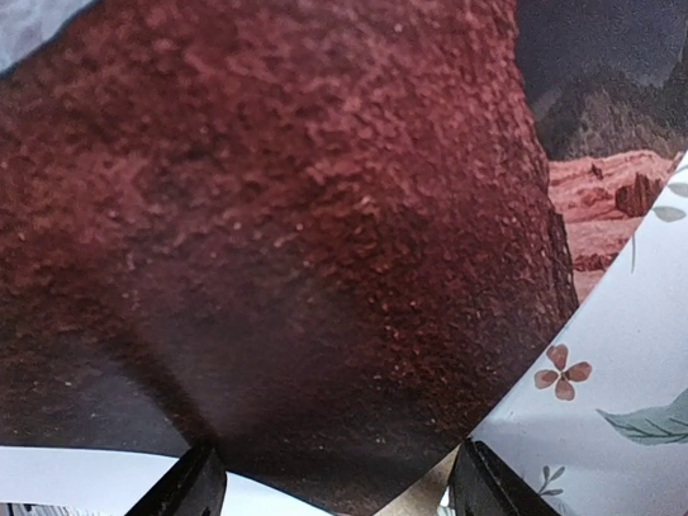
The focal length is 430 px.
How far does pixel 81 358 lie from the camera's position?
0.061 metres

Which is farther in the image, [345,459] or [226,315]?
[345,459]

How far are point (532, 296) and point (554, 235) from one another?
0.042 ft

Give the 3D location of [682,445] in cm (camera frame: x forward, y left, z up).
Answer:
(6.9, -7.5, -4.2)

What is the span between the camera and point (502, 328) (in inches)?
3.26

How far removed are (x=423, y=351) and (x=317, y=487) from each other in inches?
2.24

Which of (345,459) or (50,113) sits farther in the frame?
(345,459)

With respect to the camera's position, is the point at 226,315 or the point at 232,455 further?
the point at 232,455

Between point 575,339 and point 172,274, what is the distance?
82 millimetres

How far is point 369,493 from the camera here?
10.6 centimetres

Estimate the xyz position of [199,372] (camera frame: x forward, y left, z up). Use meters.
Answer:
(0.070, 0.025, -0.020)

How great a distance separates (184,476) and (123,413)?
19 mm

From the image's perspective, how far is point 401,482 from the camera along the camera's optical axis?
0.337 feet

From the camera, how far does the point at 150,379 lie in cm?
6.8

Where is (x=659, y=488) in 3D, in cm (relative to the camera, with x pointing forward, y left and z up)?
(7.1, -7.2, -5.3)

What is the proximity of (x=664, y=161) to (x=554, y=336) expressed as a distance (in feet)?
0.149

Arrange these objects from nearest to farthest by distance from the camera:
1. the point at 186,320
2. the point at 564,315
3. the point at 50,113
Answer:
1. the point at 50,113
2. the point at 186,320
3. the point at 564,315

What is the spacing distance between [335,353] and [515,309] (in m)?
0.036

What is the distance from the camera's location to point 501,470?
0.255ft

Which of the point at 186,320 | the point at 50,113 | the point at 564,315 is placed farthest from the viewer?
the point at 564,315

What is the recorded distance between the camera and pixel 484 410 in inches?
3.70

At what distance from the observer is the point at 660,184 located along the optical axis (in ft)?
0.243

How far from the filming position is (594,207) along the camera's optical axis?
0.075 metres
